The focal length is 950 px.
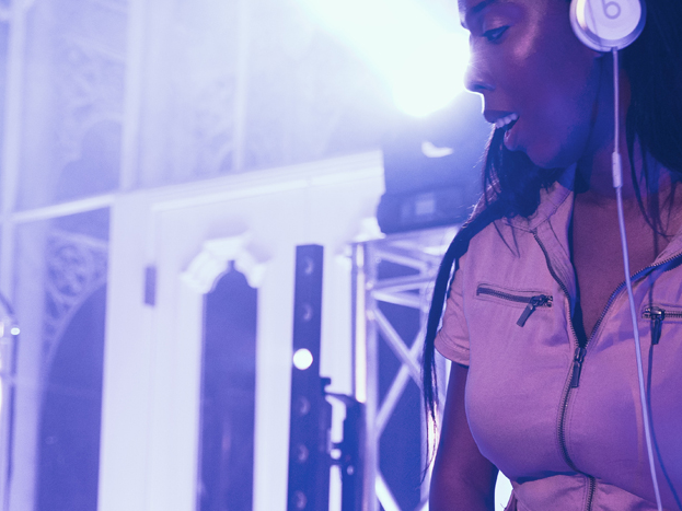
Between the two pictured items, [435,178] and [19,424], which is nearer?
[435,178]

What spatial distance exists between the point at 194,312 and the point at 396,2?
1.78 metres

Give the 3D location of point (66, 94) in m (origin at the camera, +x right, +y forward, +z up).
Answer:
(-1.51, 5.46, 0.89)

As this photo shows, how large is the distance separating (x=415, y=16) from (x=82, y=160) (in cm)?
227

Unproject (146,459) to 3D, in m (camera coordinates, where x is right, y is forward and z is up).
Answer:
(-0.92, 4.69, -0.97)

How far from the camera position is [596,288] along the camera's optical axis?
1.02 m

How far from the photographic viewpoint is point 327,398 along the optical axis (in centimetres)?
349

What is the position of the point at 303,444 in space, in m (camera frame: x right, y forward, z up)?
(-0.11, 3.07, -0.60)

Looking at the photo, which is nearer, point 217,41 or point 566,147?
point 566,147

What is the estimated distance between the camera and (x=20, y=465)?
512cm

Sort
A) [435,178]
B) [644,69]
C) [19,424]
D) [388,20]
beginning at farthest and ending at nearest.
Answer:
[19,424], [388,20], [435,178], [644,69]

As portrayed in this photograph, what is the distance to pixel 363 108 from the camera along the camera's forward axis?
4320 millimetres

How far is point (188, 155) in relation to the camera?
4894mm

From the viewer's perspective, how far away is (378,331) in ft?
14.5

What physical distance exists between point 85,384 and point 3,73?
186cm

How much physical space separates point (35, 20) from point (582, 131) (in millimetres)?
4916

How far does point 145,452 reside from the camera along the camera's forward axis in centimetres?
470

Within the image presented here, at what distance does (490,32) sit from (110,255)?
415 cm

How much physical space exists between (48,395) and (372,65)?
250 cm

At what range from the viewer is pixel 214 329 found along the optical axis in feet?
15.5

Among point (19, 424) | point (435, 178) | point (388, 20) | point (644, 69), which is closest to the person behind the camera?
point (644, 69)

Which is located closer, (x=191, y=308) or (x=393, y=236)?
(x=393, y=236)

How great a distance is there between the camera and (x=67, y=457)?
16.9 ft
